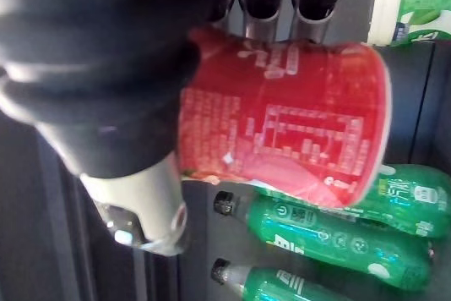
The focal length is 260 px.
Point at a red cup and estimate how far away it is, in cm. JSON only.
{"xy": [286, 114], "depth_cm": 8.8}
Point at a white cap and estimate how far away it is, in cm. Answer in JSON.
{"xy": [385, 8], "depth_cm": 18.3}
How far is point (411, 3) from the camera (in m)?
0.176
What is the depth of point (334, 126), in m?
0.086
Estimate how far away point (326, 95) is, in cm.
8.6
